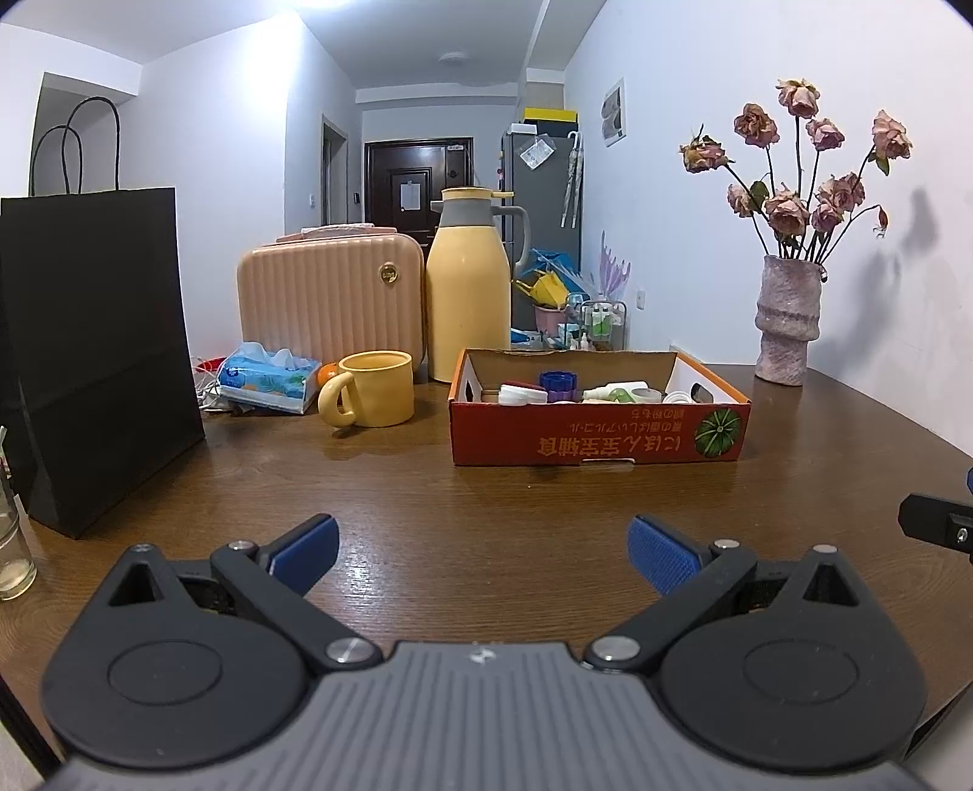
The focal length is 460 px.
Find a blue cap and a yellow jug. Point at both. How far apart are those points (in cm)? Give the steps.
Blue cap: at (560, 384), depth ≈ 61.1 cm
Yellow jug: at (468, 297), depth ≈ 67.9 cm
Difference across the image ≈ 18.6 cm
Depth difference = 67.9 − 61.1 = 6.8 cm
Total distance = √(difference across the image² + depth difference²) = √(18.6² + 6.8²) = 19.8 cm
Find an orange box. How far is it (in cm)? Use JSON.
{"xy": [598, 439], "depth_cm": 44.7}
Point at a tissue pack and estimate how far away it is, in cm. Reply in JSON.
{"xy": [268, 376], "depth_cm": 56.9}
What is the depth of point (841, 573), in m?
0.071
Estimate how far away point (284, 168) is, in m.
2.389
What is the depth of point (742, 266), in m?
1.177
